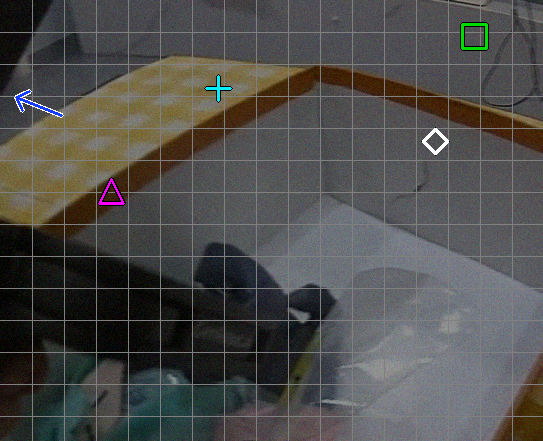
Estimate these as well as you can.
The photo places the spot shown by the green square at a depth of 1.26 m.
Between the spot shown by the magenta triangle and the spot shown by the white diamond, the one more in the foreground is the spot shown by the magenta triangle.
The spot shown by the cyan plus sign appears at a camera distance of 0.61 m.
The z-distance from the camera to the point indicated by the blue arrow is 1.90 m.
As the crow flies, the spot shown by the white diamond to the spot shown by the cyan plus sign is 0.36 m.
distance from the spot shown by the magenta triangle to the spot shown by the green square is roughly 1.27 m
